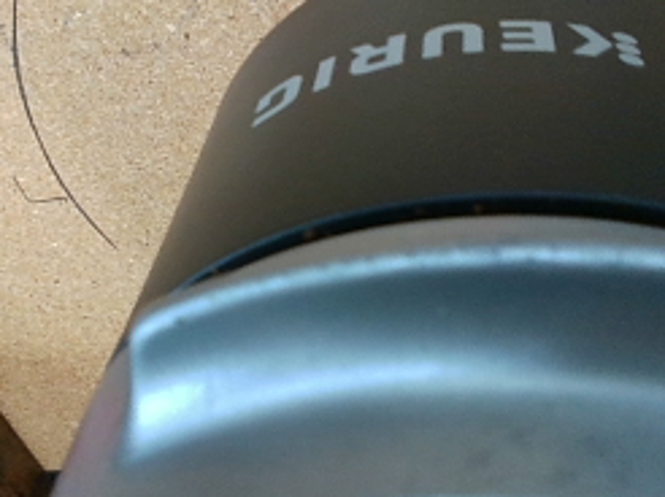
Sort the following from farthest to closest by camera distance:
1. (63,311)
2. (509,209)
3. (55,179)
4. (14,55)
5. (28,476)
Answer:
1. (28,476)
2. (63,311)
3. (55,179)
4. (14,55)
5. (509,209)

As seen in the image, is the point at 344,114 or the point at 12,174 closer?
the point at 344,114

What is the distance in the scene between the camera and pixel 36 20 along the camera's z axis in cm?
37.9

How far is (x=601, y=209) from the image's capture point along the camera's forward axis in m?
0.084

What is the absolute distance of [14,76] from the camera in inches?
15.74

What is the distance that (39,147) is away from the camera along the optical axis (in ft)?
1.392

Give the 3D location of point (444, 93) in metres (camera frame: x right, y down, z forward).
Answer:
(0.013, -0.019, 0.100)

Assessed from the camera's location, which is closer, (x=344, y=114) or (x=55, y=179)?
(x=344, y=114)

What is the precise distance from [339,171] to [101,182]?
36.4cm

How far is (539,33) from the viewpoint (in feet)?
0.368

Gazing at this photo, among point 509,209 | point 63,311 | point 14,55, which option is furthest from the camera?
point 63,311

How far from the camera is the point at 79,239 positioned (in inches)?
18.15

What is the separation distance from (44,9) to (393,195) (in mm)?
336

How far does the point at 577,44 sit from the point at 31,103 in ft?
1.153

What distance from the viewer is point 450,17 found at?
116 millimetres

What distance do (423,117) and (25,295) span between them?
1.463 ft

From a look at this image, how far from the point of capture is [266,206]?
9.5cm

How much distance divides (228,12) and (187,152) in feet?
0.261

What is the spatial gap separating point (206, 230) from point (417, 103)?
0.030 meters

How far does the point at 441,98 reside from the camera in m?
0.099

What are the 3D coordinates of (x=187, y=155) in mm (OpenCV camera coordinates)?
(-73, -47, 417)

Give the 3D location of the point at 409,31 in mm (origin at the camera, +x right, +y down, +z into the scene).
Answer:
(10, -30, 114)

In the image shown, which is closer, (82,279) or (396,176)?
(396,176)
